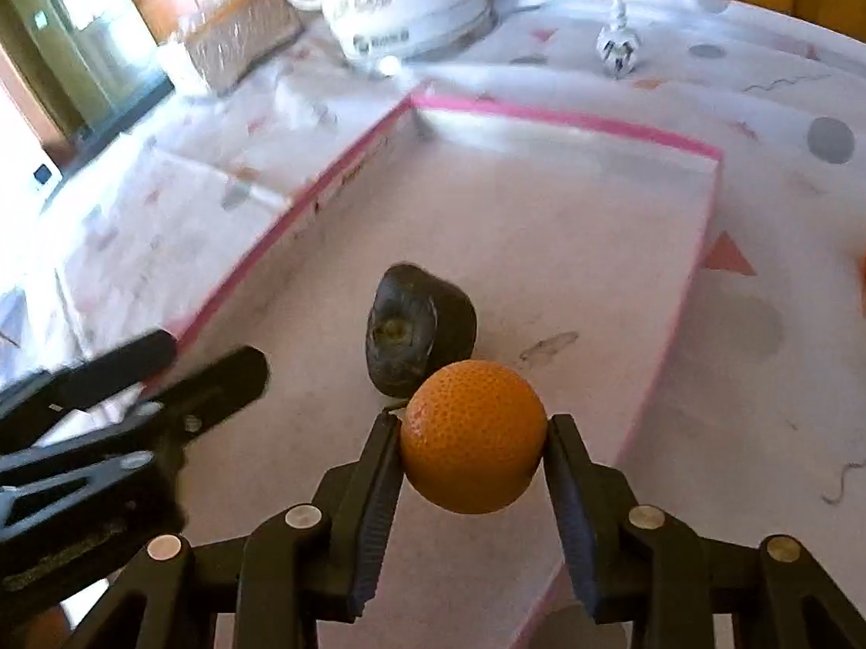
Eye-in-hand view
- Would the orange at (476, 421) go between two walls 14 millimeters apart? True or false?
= false
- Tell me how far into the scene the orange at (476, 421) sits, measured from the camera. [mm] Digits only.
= 104
